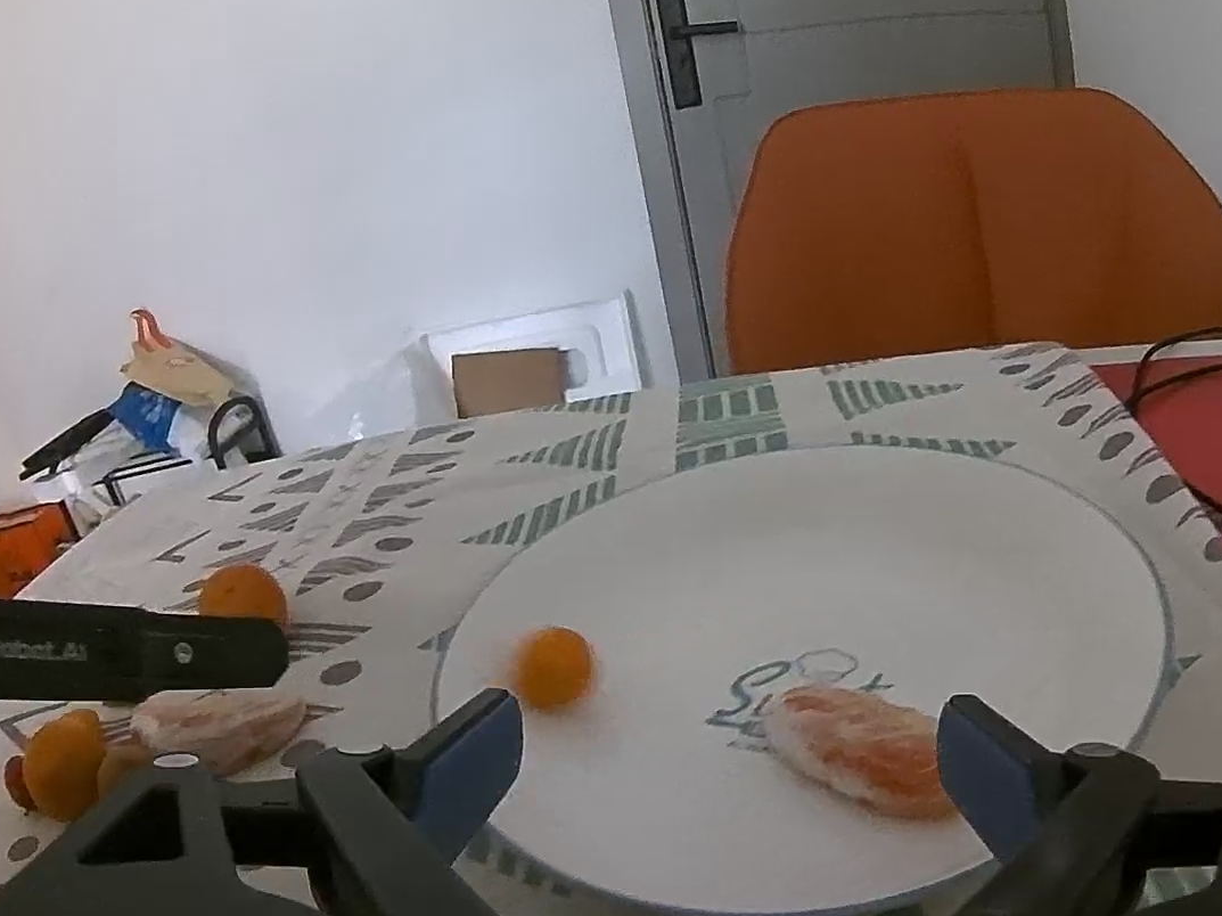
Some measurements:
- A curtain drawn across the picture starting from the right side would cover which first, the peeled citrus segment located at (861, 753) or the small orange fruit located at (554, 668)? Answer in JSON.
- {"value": "the peeled citrus segment"}
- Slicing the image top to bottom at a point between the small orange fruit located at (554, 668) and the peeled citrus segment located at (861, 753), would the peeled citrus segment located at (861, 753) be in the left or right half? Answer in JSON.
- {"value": "right"}
